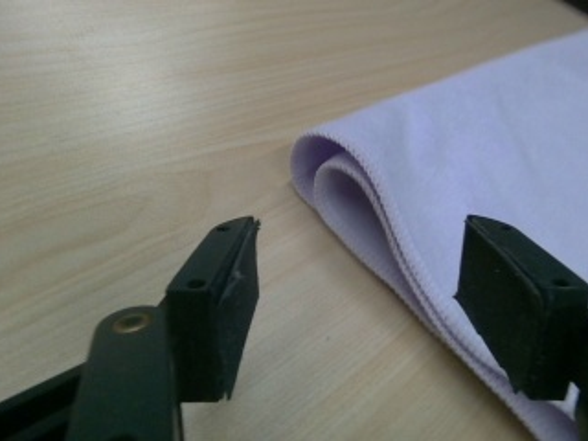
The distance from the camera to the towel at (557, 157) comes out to 9.9 inches.
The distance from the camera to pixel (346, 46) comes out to 11.7 inches.
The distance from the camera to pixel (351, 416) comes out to 5.4 inches.
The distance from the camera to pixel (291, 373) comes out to 5.6 inches.
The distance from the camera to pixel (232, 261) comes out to 3.3 inches.
